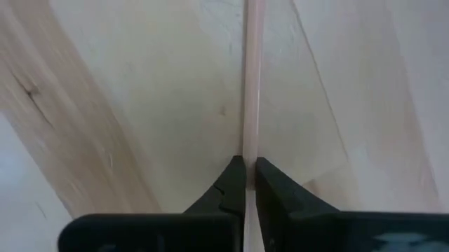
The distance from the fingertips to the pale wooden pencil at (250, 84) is 40 mm.
